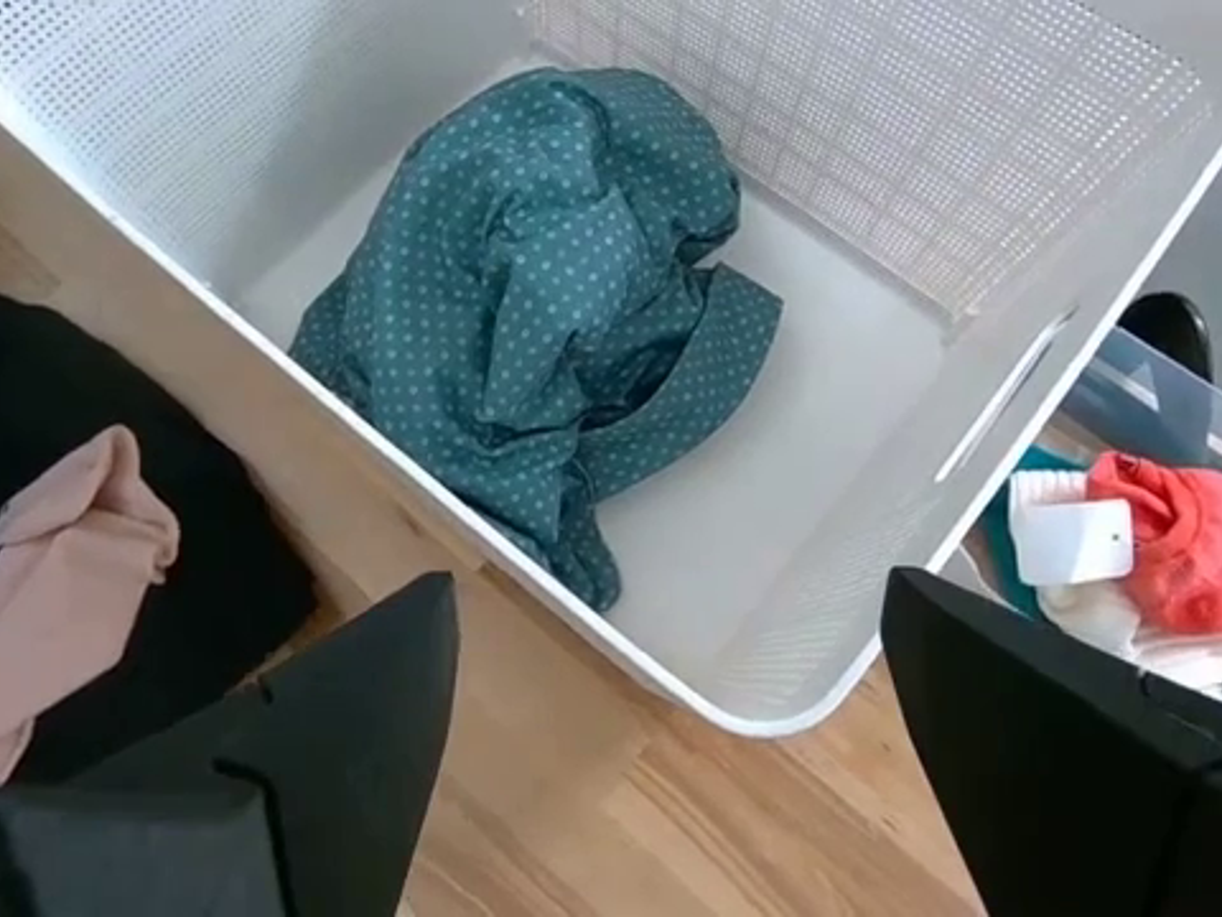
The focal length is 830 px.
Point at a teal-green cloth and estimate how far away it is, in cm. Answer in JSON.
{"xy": [525, 332], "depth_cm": 33.4}
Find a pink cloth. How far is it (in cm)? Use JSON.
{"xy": [85, 533], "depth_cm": 35.3}
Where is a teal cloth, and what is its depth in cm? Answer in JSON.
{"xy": [1052, 459], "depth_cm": 42.0}
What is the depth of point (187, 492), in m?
0.390
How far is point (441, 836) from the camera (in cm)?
38.0
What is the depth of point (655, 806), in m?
0.386
